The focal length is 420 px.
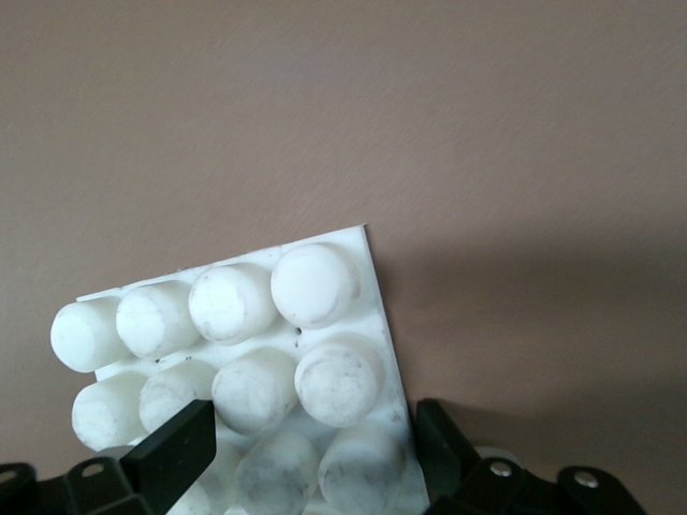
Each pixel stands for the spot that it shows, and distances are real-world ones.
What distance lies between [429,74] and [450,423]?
111mm

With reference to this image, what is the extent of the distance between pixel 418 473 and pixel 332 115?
130mm

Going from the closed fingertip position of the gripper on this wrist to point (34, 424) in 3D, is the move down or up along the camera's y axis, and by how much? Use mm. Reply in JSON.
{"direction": "down", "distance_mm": 19}

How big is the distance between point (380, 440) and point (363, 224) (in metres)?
0.073

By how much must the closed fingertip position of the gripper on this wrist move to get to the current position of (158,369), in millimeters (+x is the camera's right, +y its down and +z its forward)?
(-65, -15, 3)

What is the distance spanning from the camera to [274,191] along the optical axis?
0.504 feet

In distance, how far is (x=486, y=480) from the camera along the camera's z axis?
0.101 meters

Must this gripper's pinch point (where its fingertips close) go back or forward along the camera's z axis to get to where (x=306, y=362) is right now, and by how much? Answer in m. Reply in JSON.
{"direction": "back", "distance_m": 0.028}

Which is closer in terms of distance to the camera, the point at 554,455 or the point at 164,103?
the point at 554,455

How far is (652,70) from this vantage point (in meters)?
0.118

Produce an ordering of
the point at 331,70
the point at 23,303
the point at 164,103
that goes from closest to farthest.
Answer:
the point at 331,70 → the point at 164,103 → the point at 23,303

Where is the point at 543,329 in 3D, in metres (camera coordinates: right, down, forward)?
(0.062, 0.022, 0.130)

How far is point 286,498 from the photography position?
13.7cm

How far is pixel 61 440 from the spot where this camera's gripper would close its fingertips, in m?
0.128

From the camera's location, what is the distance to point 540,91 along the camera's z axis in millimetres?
126

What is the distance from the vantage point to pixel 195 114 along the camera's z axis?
161mm

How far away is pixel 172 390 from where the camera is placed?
0.149 metres

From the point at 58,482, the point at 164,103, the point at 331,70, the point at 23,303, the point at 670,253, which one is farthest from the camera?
the point at 23,303

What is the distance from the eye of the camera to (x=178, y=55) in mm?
161

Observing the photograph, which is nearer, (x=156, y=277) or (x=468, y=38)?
(x=468, y=38)

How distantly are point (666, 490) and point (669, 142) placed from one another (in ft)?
0.341

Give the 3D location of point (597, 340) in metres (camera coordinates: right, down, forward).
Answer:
(0.077, 0.025, 0.126)

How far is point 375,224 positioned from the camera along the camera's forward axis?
0.144 metres

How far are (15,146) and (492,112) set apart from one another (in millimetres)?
206

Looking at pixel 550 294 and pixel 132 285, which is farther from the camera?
pixel 132 285

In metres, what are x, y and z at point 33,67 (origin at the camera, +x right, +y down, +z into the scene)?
(-0.138, -0.085, 0.182)

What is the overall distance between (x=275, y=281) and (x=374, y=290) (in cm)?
3.4
